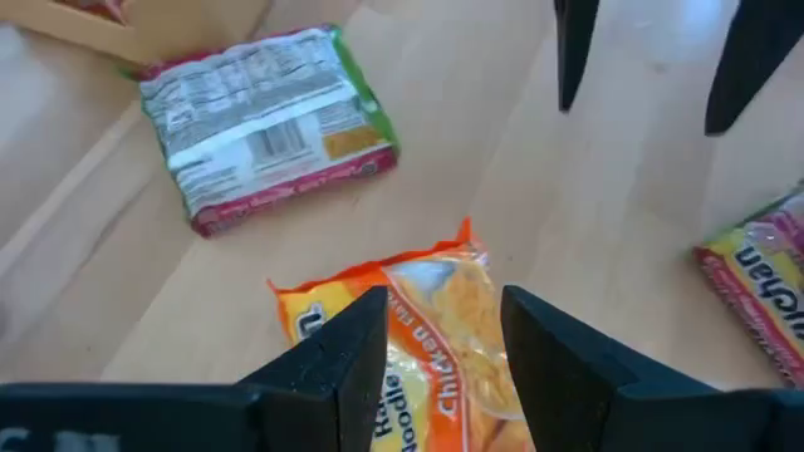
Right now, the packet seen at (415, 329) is 3.9 inches from the gripper tips.
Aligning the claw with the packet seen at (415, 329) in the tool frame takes 0.2 inches left and 2.4 inches down.
